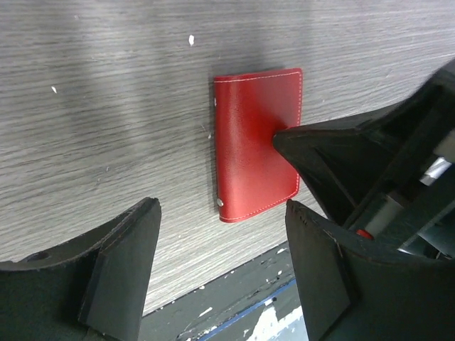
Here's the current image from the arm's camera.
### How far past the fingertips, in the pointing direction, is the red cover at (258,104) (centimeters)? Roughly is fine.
7 centimeters

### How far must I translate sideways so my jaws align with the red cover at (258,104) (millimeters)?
right 24 millimeters

